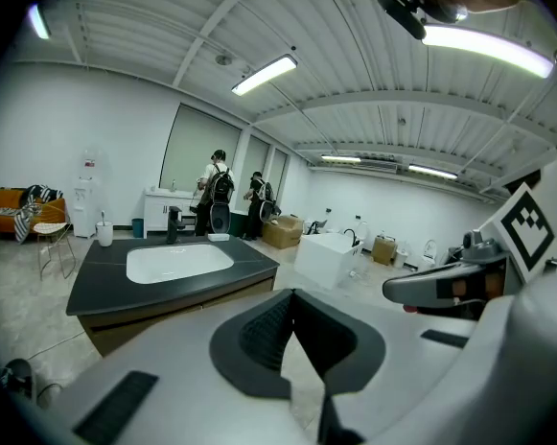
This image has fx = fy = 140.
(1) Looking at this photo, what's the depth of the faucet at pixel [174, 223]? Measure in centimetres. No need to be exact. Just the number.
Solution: 60
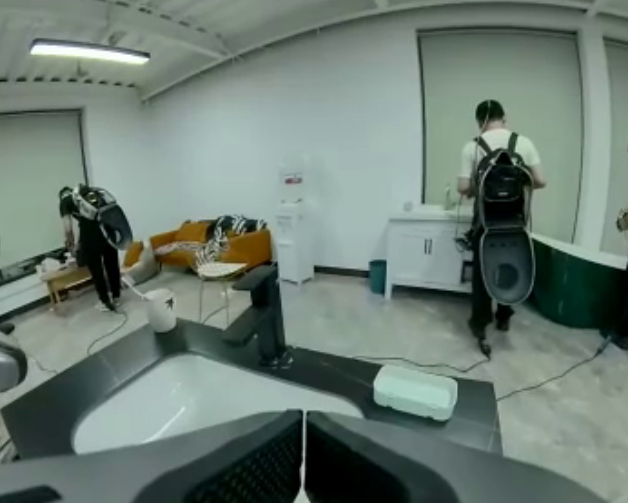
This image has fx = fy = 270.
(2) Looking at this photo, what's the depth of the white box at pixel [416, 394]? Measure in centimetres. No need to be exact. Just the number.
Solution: 36
